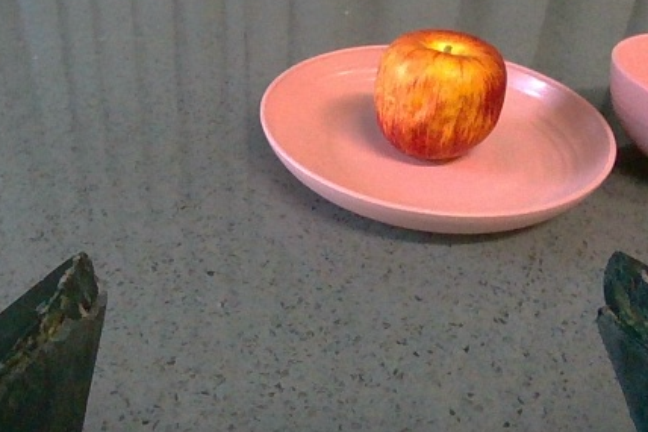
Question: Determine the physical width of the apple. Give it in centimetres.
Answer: 6.7

